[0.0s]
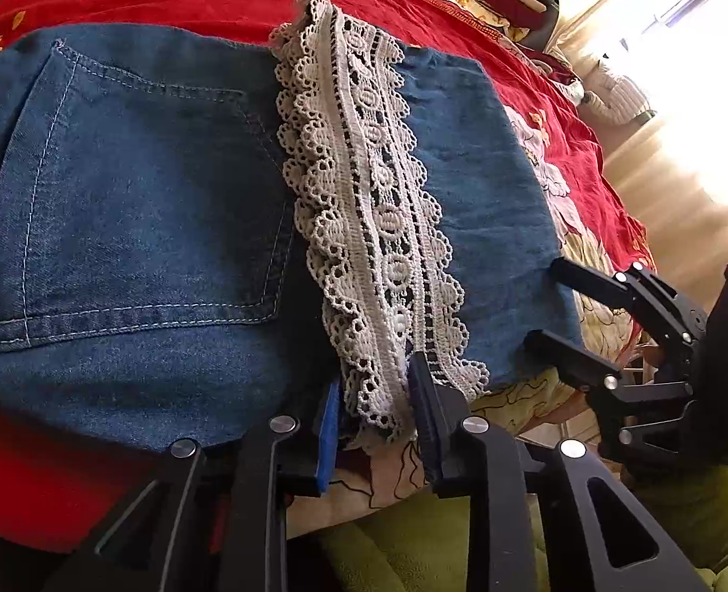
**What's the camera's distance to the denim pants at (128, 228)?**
0.081 m

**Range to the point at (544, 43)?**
1.212 m

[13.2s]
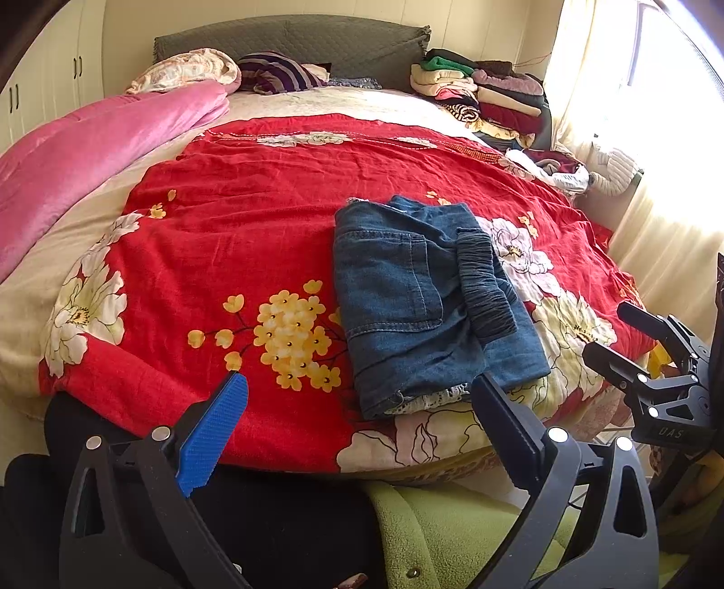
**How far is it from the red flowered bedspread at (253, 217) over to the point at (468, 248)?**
0.240 m

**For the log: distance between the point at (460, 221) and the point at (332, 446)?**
0.280 m

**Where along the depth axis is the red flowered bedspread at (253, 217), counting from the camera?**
0.305 m

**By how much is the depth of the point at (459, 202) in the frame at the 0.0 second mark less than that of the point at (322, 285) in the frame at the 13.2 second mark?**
0.093 m

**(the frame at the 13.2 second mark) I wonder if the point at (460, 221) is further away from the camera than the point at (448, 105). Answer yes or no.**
no

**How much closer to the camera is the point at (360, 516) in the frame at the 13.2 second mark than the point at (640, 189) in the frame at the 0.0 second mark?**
0.902 m

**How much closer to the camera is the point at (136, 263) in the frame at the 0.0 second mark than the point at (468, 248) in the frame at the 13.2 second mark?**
0.150 m

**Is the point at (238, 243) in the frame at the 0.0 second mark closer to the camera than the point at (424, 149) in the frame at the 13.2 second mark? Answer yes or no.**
yes

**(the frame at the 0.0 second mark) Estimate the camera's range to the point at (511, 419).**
0.165 m

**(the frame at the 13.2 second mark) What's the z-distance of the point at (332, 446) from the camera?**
0.178 m

